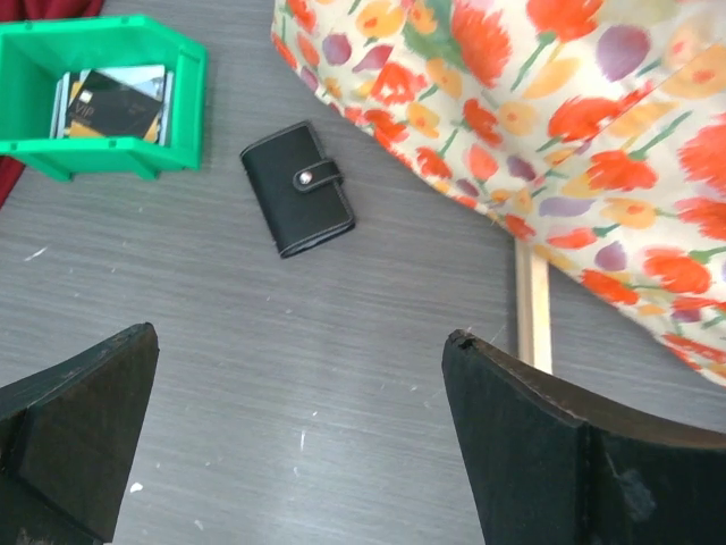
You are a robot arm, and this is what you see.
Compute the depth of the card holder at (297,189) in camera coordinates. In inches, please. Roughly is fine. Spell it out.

Seventeen inches.

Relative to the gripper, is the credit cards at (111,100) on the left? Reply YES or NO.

YES.

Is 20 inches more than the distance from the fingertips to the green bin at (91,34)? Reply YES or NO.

YES.

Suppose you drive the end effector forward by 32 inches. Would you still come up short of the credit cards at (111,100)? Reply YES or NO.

NO.

